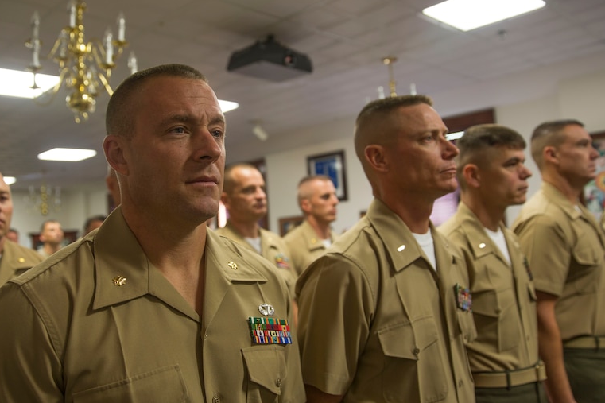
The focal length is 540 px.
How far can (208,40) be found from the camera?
17.1ft

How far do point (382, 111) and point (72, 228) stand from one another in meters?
16.4

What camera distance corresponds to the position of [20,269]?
2.46m

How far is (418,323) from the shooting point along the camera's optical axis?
1.71 meters

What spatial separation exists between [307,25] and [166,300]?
429 cm

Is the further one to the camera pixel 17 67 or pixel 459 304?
pixel 17 67

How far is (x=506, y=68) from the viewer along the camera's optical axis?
7.05 metres

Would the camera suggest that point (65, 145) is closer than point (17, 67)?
No

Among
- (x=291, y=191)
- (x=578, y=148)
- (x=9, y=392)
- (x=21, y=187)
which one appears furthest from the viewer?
(x=21, y=187)

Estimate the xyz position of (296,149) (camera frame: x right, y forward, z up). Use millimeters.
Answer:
(-108, 10085, 978)

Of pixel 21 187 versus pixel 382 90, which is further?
pixel 21 187

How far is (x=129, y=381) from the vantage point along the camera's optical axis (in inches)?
42.6

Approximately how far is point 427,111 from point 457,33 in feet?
13.3

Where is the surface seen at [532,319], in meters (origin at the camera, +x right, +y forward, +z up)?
(0.96, 2.34, -0.49)

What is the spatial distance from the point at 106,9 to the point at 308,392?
3.84 metres

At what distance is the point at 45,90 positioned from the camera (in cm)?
630

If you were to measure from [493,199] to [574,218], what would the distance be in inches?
22.0

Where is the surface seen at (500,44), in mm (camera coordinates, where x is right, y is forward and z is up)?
(2195, 6078, 1743)

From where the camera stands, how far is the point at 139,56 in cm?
553

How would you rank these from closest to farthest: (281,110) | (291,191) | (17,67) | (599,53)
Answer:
(17,67) < (599,53) < (281,110) < (291,191)

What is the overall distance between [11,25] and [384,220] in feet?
13.6

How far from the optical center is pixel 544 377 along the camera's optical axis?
2.23 metres

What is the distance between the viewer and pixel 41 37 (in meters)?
4.82
